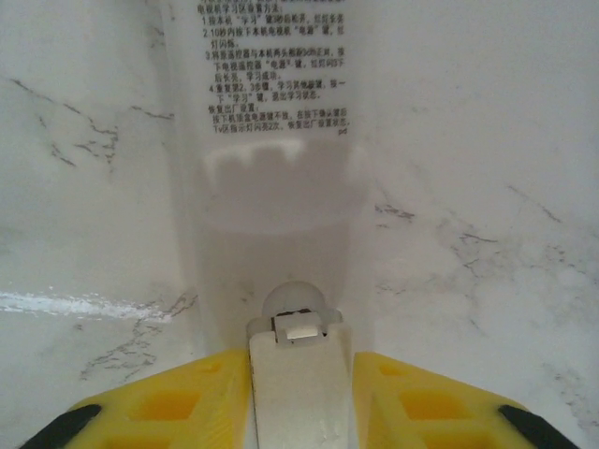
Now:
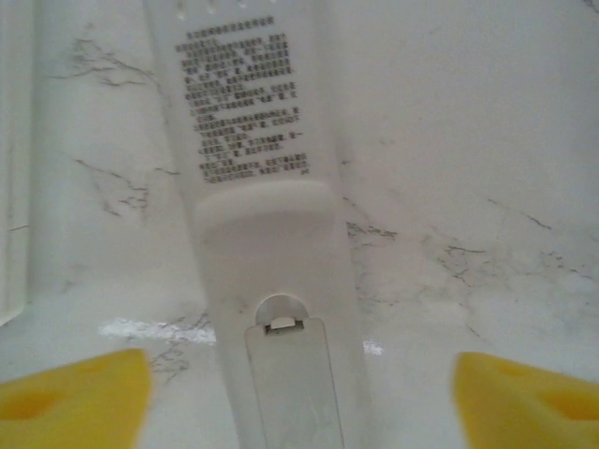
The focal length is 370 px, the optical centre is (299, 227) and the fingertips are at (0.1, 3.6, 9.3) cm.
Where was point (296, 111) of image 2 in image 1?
[341, 53]
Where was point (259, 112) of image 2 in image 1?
[296, 47]
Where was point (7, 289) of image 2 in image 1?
out of view
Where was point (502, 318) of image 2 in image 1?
[501, 310]
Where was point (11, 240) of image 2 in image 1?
out of view
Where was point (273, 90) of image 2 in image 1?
[317, 20]
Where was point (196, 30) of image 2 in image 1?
out of view
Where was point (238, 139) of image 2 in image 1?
[264, 79]
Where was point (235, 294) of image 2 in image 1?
[239, 277]
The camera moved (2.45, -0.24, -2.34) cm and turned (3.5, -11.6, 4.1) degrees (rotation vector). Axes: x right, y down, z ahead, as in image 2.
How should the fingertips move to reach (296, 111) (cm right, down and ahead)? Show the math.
In image 1: (341, 53)
Lens distortion: small
Corrected for the turn = (341, 53) rotated by (-3.5, 11.6, -4.1) degrees = (405, 68)
Disparity in x = 405 - 296 = 109 px
Pixels from centre = 405 - 299 = 106 px
Depth = (focal length · move right - pixels from centre · move ahead) / disparity = (370 · 2.45 - 106 · (-2.34)) / 109 = (906.5 - (-248.04)) / 109 = 1154.54 / 109 = 10.6 cm
Right of the camera = (x - centre x) · depth / focal length = (296 - 299) · 10.6 / 370 = -0.1 cm
Down from the camera = (y - centre y) · depth / focal length = (111 - 227) · 10.6 / 370 = -3.3 cm
From the fingertips = (right, down, depth) - fingertips = (-0.1, -3.3, 10.6) - (0.1, 3.6, 9.3) = (-0.2, -6.9, 1.3) cm
If I closed now, would that point be between the fingertips? no
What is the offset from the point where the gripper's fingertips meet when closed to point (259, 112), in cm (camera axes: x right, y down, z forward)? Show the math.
In image 1: (296, 47)
Lens distortion: small
Corrected for the turn = (296, 47) rotated by (-3.5, 11.6, -4.1) degrees = (359, 70)
Disparity in x = 359 - 259 = 100 px
Pixels from centre = 359 - 299 = 60 px
Depth = (focal length · move right - pixels from centre · move ahead) / disparity = (370 · 2.45 - 60 · (-2.34)) / 100 = (906.5 - (-140.4)) / 100 = 1046.9 / 100 = 10.5 cm
Right of the camera = (x - centre x) · depth / focal length = (259 - 299) · 10.5 / 370 = -1.1 cm
Down from the camera = (y - centre y) · depth / focal length = (112 - 227) · 10.5 / 370 = -3.3 cm
From the fingertips = (right, down, depth) - fingertips = (-1.1, -3.3, 10.5) - (0.1, 3.6, 9.3) = (-1.2, -6.9, 1.2) cm
If I closed now, would that point be between the fingertips? no
